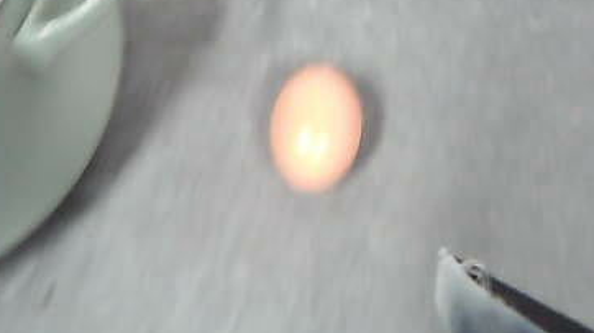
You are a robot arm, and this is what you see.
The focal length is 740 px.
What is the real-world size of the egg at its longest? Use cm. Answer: 6.0 cm
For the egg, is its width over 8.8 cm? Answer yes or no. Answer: no
